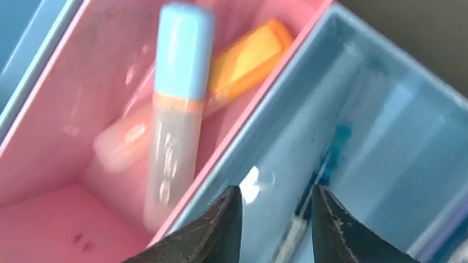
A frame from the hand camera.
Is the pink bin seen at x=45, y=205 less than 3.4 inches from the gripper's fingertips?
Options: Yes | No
No

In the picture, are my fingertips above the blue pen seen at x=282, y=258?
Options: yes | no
yes

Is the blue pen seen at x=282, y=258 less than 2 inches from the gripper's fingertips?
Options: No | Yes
No

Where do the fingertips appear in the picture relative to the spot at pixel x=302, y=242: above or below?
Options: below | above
above

